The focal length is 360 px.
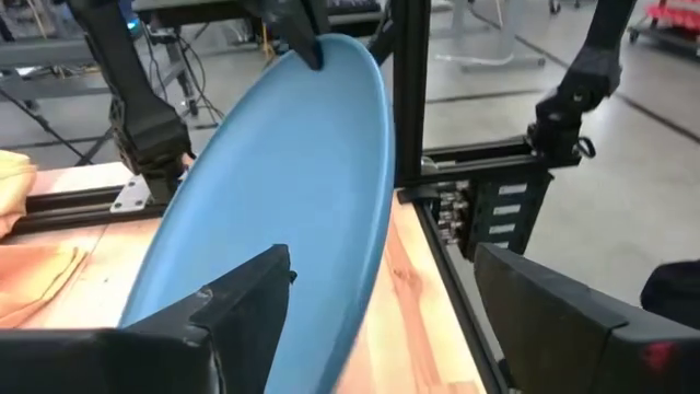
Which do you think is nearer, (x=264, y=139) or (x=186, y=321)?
(x=186, y=321)

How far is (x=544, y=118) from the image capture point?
517 millimetres

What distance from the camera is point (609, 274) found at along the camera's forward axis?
1209 mm

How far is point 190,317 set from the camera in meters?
0.061

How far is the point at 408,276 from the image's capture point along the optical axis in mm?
436

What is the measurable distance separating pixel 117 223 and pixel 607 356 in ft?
2.068

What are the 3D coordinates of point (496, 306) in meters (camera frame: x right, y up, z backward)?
(0.038, -0.028, -0.093)

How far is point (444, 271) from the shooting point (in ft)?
1.434

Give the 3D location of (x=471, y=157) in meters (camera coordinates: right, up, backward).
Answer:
(0.192, 0.070, -0.571)

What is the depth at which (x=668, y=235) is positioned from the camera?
1.313m

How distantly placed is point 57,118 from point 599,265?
371.5 centimetres

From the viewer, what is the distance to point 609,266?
4.043 feet

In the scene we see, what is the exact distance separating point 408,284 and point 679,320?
458 millimetres

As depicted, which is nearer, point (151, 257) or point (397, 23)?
point (151, 257)

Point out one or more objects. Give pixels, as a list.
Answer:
- plate (295,208)

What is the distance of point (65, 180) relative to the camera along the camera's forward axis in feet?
2.092

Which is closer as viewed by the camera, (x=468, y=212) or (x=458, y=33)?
(x=468, y=212)

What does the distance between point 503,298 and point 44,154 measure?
310.2 centimetres
